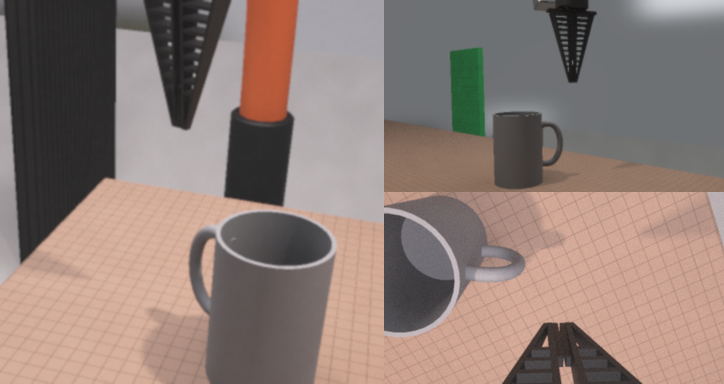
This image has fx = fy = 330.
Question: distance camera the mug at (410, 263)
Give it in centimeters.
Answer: about 28.9 cm

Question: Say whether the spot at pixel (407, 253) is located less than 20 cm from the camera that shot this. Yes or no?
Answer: no

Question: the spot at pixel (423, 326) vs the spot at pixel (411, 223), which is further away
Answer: the spot at pixel (411, 223)

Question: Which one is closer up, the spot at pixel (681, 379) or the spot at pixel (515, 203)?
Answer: the spot at pixel (515, 203)

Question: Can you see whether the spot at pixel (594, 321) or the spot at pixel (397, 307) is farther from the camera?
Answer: the spot at pixel (594, 321)

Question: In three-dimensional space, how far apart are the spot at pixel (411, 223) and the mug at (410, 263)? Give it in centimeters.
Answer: about 3.6 cm

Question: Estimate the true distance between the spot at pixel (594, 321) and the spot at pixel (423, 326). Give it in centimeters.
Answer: about 17.3 cm

